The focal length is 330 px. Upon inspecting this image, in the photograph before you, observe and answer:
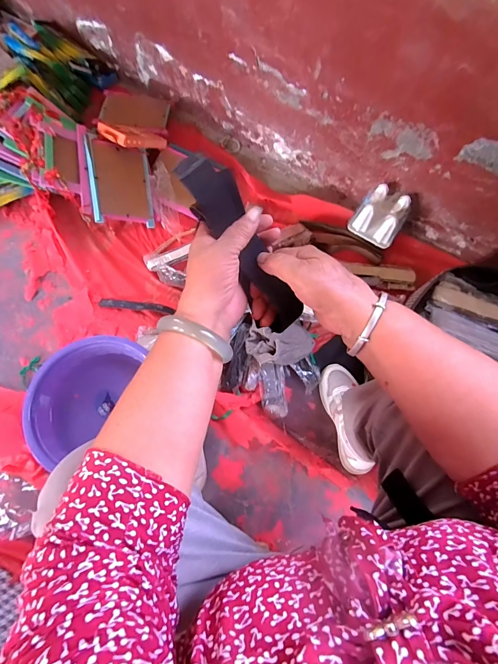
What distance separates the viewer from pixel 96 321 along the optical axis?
854mm

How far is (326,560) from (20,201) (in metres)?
1.165

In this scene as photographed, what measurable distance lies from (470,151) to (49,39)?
4.177ft

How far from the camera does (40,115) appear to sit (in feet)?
2.706

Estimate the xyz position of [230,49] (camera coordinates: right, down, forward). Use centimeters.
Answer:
(-4.4, -68.4, 80.4)

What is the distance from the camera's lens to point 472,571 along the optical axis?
0.702 feet

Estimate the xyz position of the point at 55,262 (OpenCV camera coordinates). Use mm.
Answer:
(-526, -188, 902)

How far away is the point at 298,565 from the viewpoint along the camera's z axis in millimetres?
264

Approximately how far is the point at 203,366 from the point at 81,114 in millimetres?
1178

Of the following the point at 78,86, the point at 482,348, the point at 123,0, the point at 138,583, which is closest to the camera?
the point at 138,583

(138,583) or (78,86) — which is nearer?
(138,583)

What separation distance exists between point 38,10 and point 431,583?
1.675m

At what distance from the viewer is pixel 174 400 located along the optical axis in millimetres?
270

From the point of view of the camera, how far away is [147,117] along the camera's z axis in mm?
1001

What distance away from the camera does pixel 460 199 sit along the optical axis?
2.608 ft

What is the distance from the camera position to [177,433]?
0.266 m

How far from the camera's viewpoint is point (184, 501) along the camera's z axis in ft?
0.891

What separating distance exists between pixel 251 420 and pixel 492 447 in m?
0.533

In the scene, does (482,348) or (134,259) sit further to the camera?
(134,259)

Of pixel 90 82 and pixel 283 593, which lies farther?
pixel 90 82

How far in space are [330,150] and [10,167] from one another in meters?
0.849

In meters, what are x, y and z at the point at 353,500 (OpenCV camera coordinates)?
(0.234, 0.379, 0.747)

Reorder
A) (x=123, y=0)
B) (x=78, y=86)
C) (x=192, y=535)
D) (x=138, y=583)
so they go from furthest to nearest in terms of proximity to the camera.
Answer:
(x=78, y=86) > (x=123, y=0) > (x=192, y=535) > (x=138, y=583)
